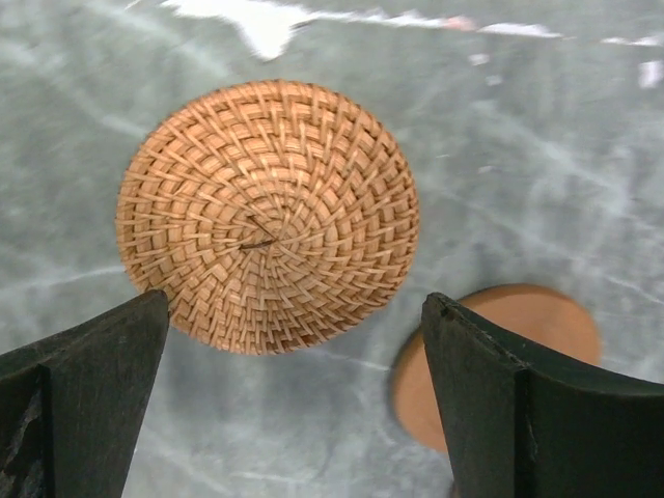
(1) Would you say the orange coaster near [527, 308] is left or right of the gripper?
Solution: right
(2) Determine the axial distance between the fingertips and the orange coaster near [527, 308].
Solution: approximately 0.013 m
